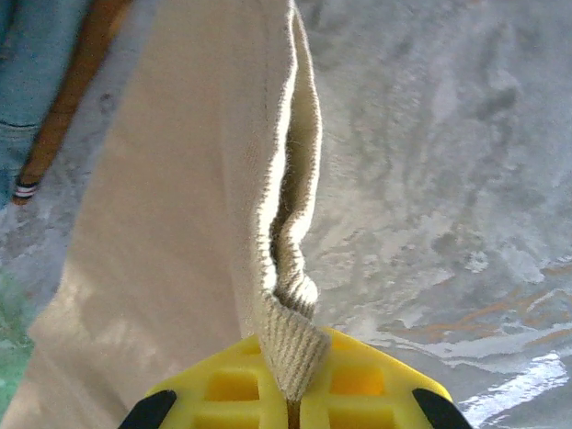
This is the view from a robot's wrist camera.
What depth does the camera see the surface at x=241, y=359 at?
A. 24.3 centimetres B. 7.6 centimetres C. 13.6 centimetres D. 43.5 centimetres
B
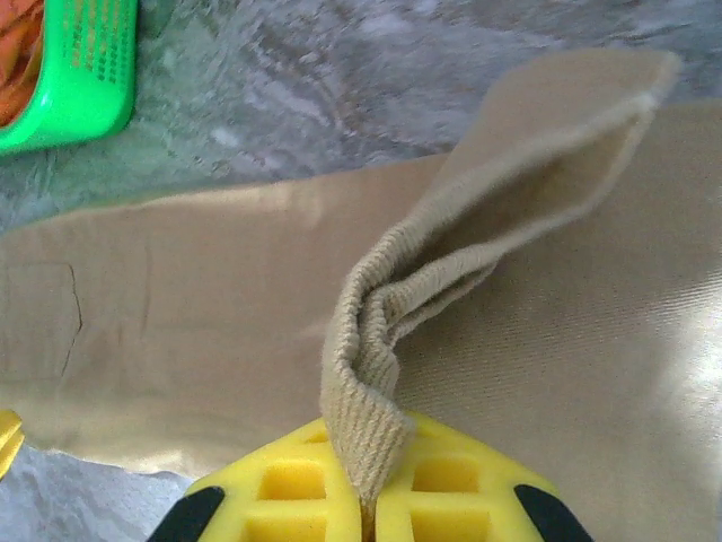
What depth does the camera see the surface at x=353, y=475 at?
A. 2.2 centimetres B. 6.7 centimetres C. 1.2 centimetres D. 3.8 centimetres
B
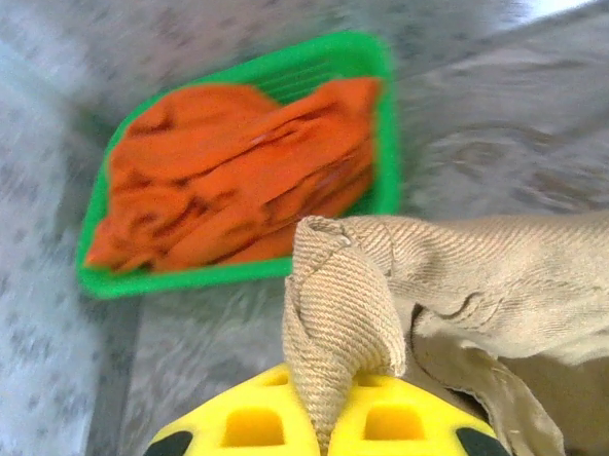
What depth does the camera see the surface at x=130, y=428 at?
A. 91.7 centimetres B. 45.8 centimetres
B
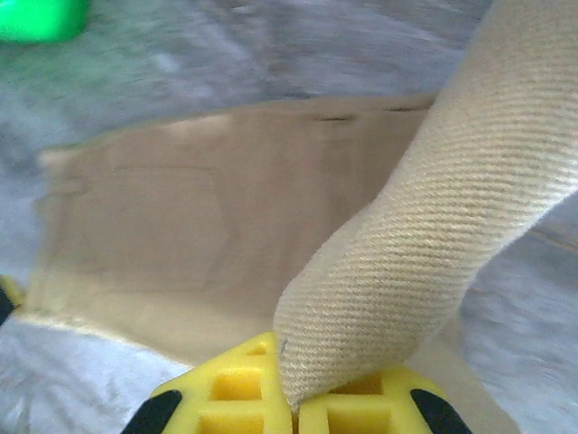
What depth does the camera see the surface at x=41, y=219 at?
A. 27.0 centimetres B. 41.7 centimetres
B
